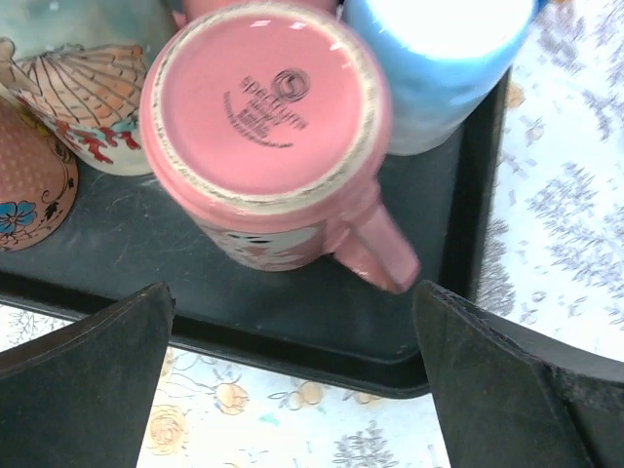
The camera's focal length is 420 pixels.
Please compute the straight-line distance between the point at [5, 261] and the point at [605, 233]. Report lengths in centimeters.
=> 35.8
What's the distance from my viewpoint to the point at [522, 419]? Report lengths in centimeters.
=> 7.9
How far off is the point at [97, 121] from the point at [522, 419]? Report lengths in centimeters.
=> 19.7
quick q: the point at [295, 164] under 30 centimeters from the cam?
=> yes
